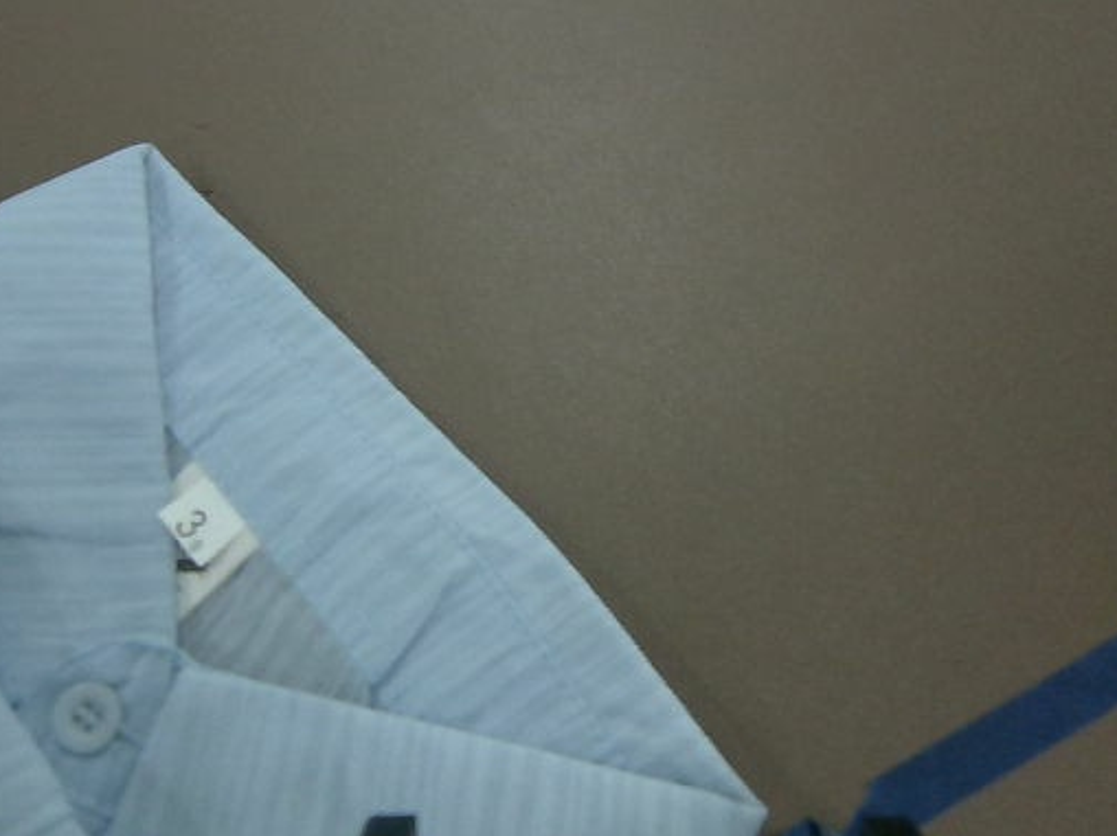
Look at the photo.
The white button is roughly 13 millimeters across.
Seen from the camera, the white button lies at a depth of 184 millimeters.
